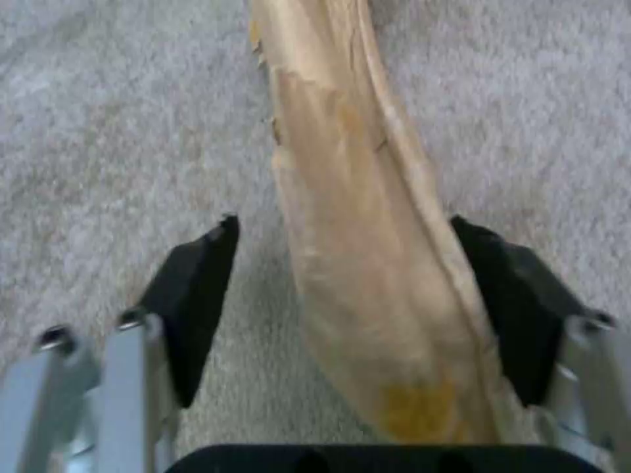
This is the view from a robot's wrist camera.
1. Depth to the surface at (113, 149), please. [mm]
179 mm.
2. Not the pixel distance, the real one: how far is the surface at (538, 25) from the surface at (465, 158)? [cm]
6.8 cm.
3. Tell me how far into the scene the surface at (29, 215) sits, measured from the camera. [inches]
6.9 in.
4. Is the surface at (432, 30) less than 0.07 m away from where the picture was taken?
Nope.
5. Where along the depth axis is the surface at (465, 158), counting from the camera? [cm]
14.9 cm.
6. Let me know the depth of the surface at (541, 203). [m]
0.139 m.
